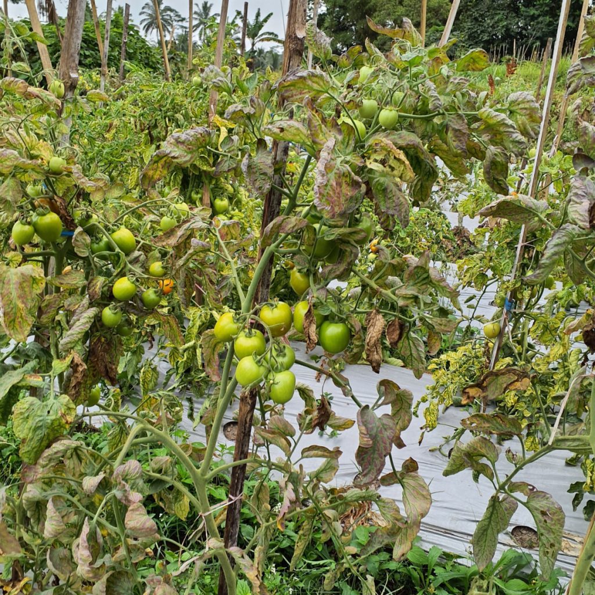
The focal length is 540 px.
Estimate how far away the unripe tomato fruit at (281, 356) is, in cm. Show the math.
Opposite edges: (264, 356), (295, 356)
Physical size ≈ 4.5 cm
Size in pixels = 295 − 264 = 31 px
Depth = focal length × physical size / size in pixels = 540 × 4.5 / 31 = 78.4 cm
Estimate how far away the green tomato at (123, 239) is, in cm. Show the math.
Opposite edges: (117, 229), (133, 251)
Physical size ≈ 5.2 cm
Size in pixels = √((133 − 117)² + (251 − 229)²) = 27 px
Depth = focal length × physical size / size in pixels = 540 × 5.2 / 27 = 104.0 cm
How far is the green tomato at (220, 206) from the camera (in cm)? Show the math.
Opposite edges: (221, 198), (221, 214)
Physical size ≈ 5.4 cm
Size in pixels = 214 − 198 = 16 px
Depth = focal length × physical size / size in pixels = 540 × 5.4 / 16 = 182.2 cm
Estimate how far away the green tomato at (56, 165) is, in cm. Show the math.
Opposite edges: (57, 156), (57, 174)
Physical size ≈ 3.3 cm
Size in pixels = 174 − 156 = 18 px
Depth = focal length × physical size / size in pixels = 540 × 3.3 / 18 = 99.0 cm
